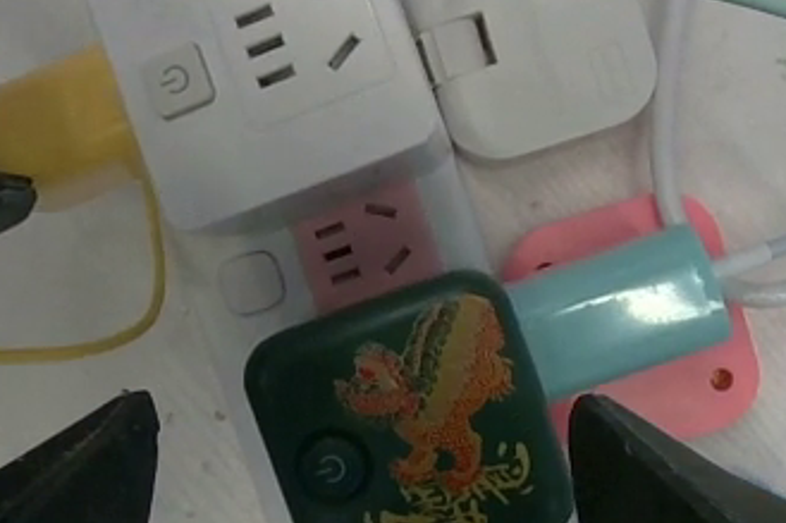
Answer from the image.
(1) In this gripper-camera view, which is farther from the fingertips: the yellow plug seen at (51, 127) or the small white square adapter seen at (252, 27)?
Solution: The yellow plug.
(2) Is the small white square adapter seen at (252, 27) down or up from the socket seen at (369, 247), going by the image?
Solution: Up.
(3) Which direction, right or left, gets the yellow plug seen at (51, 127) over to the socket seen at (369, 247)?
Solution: Right.
